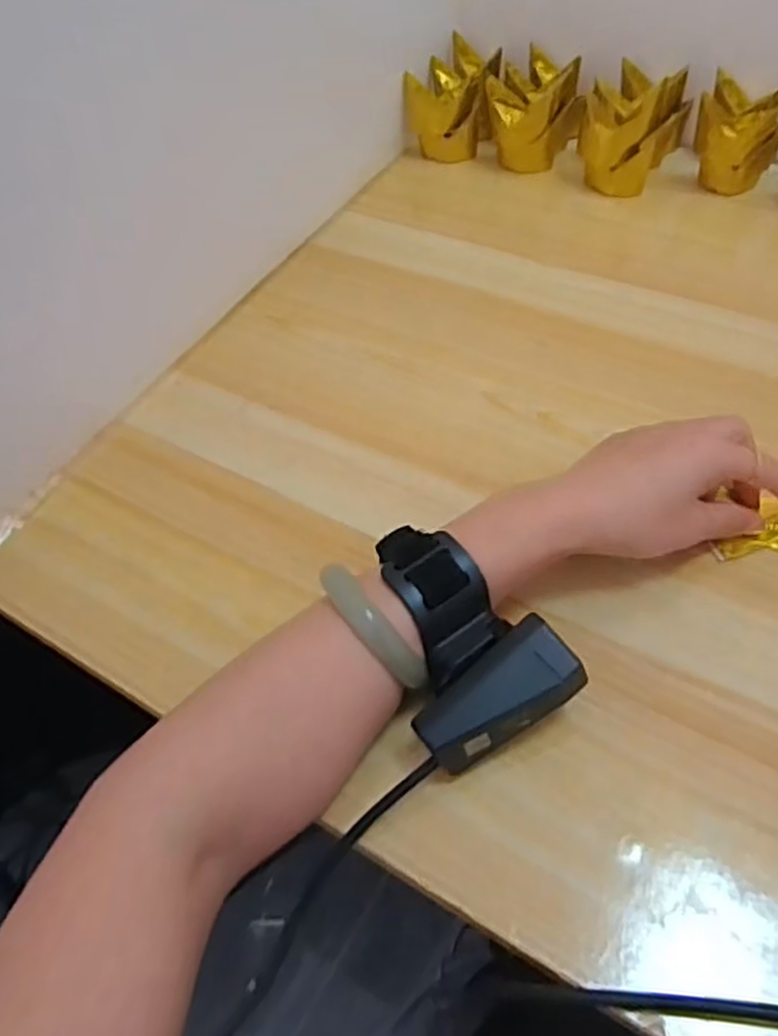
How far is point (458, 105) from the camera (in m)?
0.638
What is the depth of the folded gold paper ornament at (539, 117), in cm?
64.7
